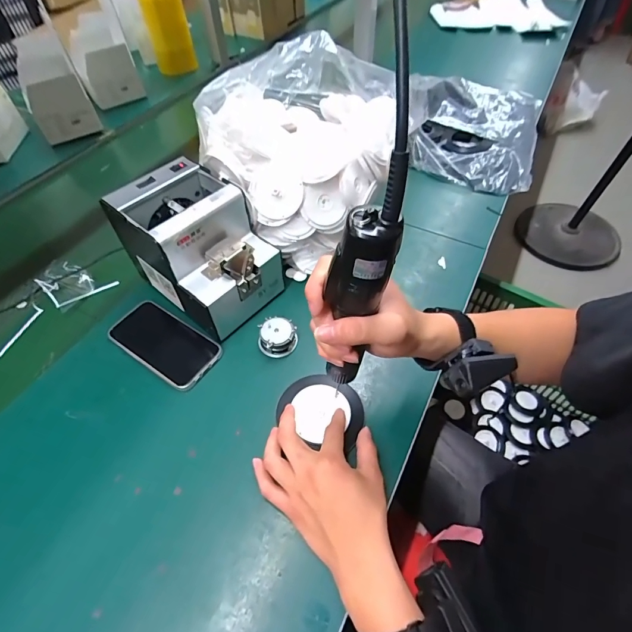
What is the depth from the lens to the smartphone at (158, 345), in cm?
49.1
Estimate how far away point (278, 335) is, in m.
0.47
